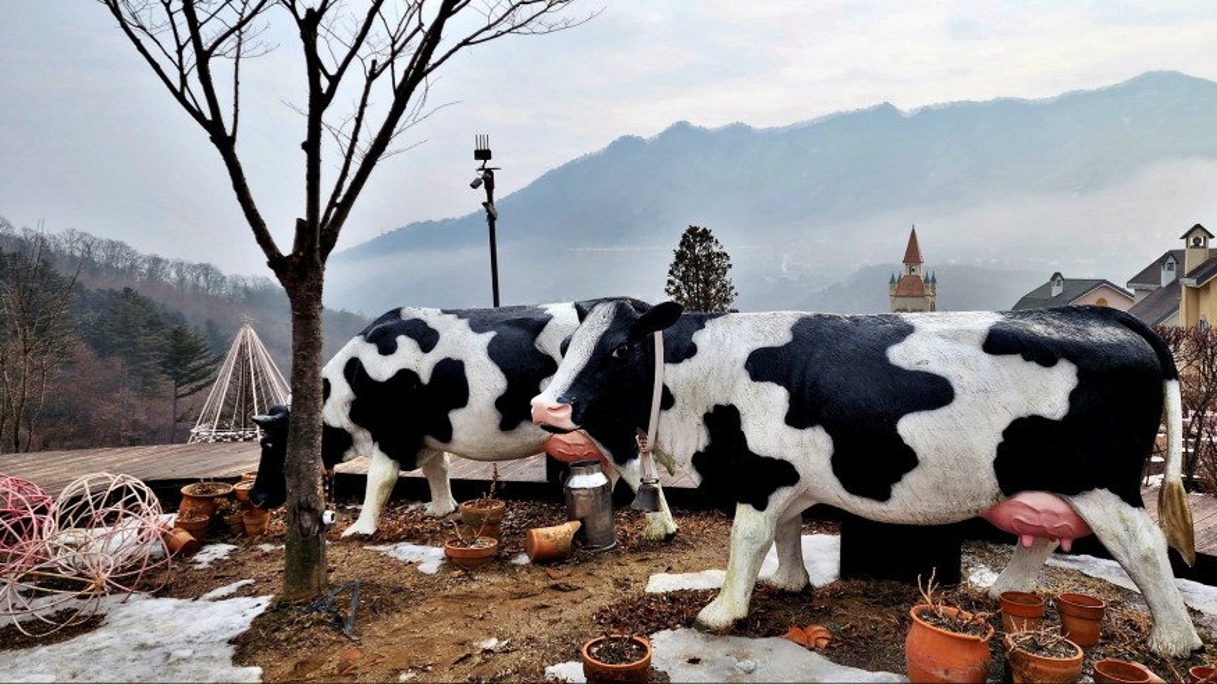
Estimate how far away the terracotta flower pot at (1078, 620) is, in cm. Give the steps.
Edge pixels: (1083, 593), (1083, 648)
Real span ≈ 28.2 cm
Span in pixels = 648 - 593 = 55 px
Focal length ≈ 680 px
Depth = focal length · real span / span in pixels = 680 · 28.2 / 55 = 348.7 cm
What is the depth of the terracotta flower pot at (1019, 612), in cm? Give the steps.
Edge pixels: (999, 611), (1044, 611)
Real span ≈ 24.0 cm
Span in pixels = 1044 - 999 = 45 px
Depth = focal length · real span / span in pixels = 680 · 24.0 / 45 = 362.7 cm
